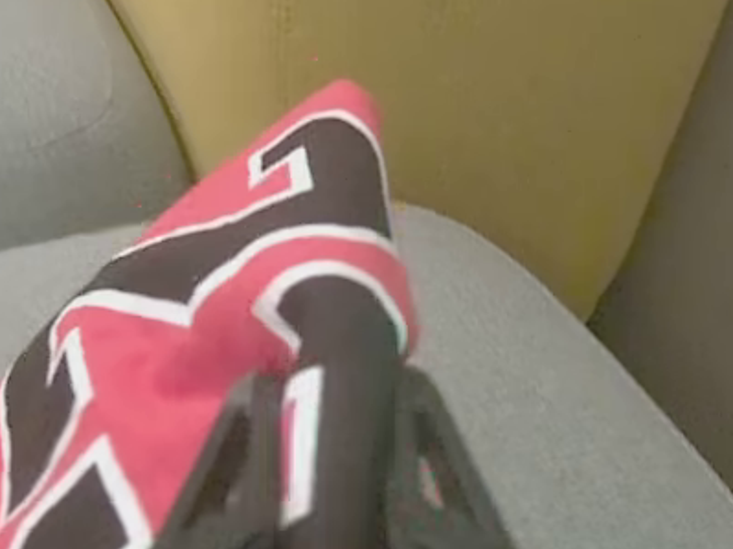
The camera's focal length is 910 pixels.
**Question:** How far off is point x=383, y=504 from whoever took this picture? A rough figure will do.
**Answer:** 8 centimeters

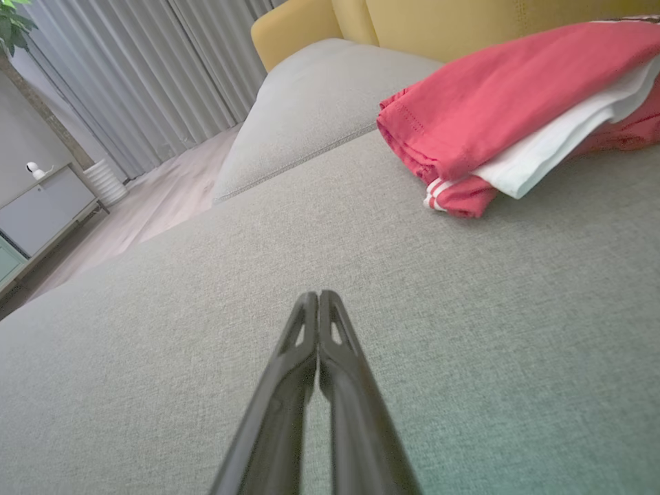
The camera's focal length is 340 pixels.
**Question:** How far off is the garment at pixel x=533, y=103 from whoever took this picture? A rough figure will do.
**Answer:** 20 centimeters

